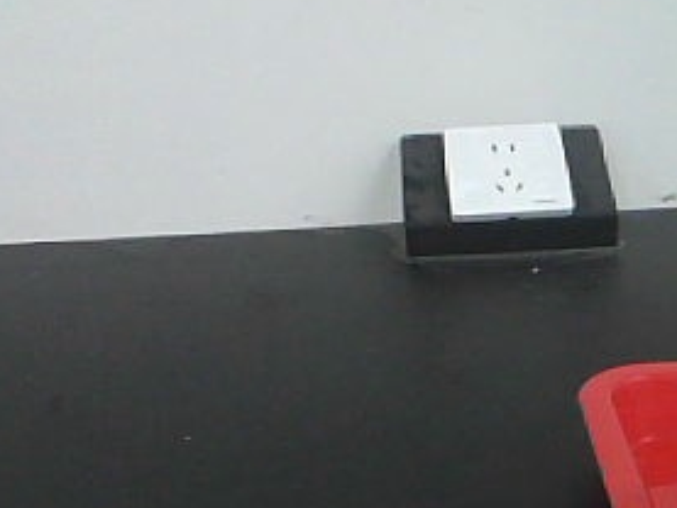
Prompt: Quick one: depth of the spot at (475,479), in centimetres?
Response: 52.8

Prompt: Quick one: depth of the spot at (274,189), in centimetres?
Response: 91.7

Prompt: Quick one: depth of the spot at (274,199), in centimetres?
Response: 91.9

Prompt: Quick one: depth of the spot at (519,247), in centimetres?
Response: 83.0

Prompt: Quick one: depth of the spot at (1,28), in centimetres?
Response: 88.3

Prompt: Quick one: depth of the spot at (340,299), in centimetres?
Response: 76.9

